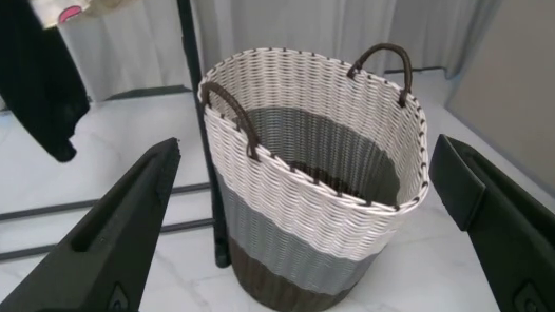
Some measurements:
Could you estimate how far the point at x=336, y=167 is from the camera?
It's roughly 85.6 cm from the lens.
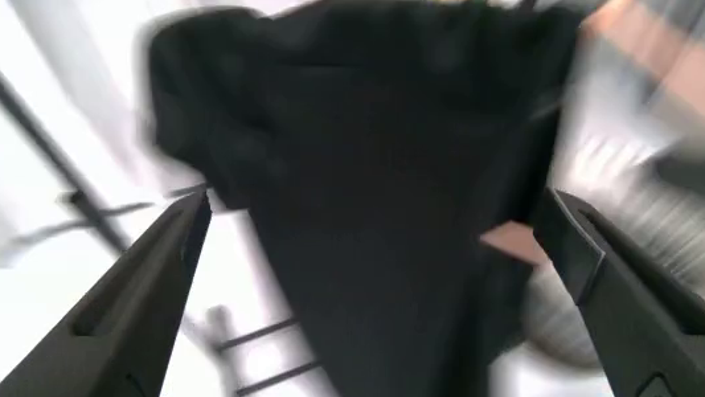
Could you estimate how far the point at x=123, y=163 is from the camera?
It's roughly 139.7 cm from the lens.
